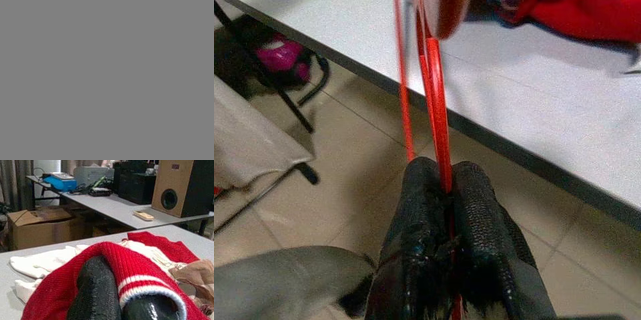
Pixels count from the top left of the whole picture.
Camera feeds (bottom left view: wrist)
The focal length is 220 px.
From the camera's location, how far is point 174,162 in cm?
114.3

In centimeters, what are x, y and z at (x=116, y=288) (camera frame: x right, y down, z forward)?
(0.3, 1.5, 6.9)

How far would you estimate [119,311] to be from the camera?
0.061m

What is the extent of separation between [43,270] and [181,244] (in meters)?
0.519

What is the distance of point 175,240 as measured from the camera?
35.13 inches

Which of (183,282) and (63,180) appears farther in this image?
(63,180)

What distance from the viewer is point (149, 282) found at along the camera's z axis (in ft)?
0.218

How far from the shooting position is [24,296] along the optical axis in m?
0.463

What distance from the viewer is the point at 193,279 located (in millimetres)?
431

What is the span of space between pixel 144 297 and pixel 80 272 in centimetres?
2.9

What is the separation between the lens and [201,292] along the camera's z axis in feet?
1.373

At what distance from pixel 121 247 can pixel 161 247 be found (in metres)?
0.699

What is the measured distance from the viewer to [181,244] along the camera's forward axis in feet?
2.737

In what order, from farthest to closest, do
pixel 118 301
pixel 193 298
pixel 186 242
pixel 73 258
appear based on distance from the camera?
pixel 186 242
pixel 193 298
pixel 73 258
pixel 118 301

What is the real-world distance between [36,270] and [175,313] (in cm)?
54.3

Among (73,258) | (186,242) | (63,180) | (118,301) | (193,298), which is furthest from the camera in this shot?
(63,180)

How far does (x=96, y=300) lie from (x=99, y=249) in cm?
3.4

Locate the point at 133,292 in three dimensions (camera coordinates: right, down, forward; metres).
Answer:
(0.008, 0.015, 0.064)

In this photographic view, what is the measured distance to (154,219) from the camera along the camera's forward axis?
43.19 inches

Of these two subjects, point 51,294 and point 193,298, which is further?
point 193,298

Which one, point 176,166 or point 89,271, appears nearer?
point 89,271

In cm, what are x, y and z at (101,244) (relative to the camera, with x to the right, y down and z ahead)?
(-0.2, 0.2, 9.4)
